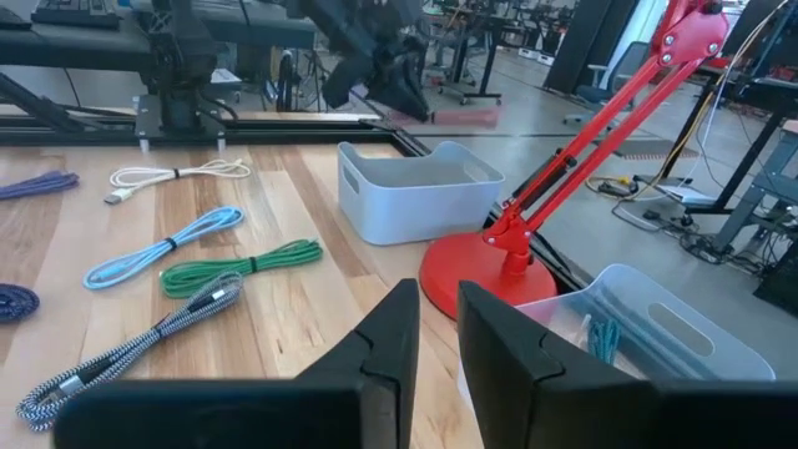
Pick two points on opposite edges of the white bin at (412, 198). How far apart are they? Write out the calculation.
True span ~ 19.9 cm
Opposite edges: (339, 193), (498, 193)
Apparent span = 498 - 339 = 159 px
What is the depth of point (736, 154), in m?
3.319
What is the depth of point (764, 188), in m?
2.618
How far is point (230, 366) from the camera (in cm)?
31.5
